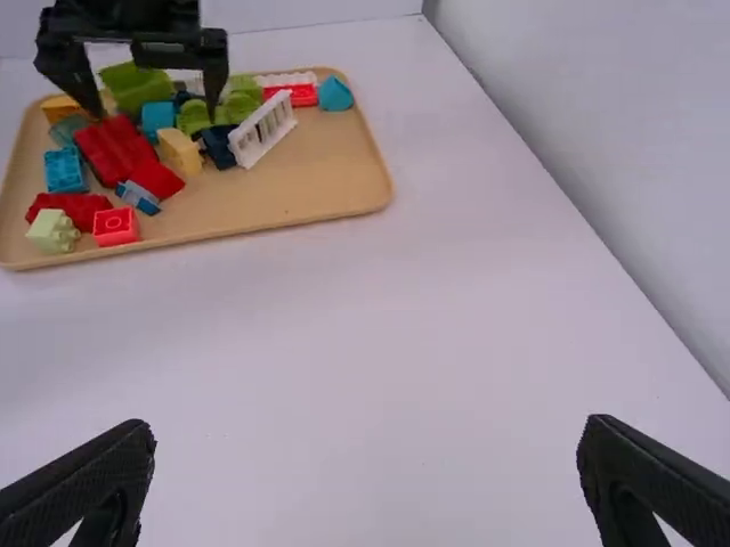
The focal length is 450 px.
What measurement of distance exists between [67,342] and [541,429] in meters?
0.374

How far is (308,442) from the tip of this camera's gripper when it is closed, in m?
0.240

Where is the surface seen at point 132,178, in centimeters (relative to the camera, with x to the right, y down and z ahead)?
(-22.6, -9.7, 42.9)

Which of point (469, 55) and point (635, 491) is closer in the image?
point (635, 491)

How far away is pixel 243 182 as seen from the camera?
0.466m

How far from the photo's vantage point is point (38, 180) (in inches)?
18.01

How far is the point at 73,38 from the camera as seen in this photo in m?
0.331

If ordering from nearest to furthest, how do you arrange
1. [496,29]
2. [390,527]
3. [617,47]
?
[390,527] → [617,47] → [496,29]

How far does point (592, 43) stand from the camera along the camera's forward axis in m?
0.435

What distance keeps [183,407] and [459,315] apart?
23.1cm

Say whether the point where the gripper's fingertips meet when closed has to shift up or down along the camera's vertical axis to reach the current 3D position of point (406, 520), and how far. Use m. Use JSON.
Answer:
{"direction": "down", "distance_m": 0.123}

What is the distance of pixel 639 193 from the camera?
1.381ft

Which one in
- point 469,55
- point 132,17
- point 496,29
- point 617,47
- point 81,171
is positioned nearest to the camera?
point 132,17

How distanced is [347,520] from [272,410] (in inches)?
3.62

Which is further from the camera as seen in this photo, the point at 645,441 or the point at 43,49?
the point at 43,49

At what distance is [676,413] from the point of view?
34.3 cm

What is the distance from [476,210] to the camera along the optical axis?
0.462m

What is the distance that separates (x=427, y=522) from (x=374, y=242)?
0.241 m

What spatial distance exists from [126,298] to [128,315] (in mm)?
18

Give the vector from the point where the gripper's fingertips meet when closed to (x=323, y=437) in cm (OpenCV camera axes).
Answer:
(-3.1, 7.8, 22.5)

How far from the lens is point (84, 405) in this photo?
1.067 ft

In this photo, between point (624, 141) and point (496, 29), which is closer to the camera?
point (624, 141)

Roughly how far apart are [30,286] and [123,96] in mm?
227

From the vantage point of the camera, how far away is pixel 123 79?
491 mm

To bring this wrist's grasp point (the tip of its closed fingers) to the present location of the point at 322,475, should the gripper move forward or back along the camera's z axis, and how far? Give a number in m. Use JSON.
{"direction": "forward", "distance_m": 0.210}

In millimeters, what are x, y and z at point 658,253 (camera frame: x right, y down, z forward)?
(273, -24, 414)

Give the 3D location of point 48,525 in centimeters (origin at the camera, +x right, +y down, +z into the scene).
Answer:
(-4.7, 3.7, 6.6)
